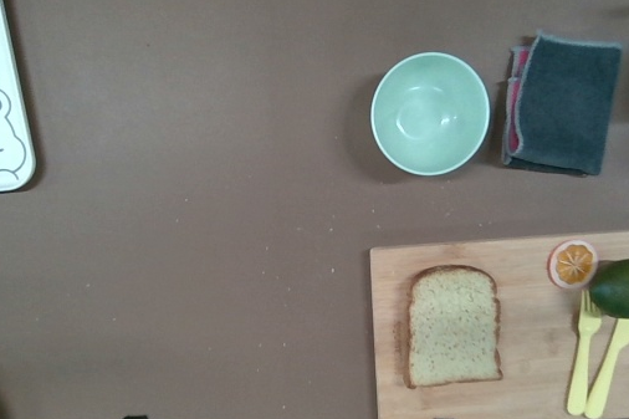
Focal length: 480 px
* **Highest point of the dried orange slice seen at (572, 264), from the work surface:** 1.7 centimetres
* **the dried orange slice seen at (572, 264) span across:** 5.7 centimetres
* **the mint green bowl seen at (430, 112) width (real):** 11.8 centimetres
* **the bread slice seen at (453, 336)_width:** 10.6 centimetres
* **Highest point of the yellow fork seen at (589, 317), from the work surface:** 2.2 centimetres
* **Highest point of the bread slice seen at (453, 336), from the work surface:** 2.8 centimetres
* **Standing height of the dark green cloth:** 3.5 centimetres
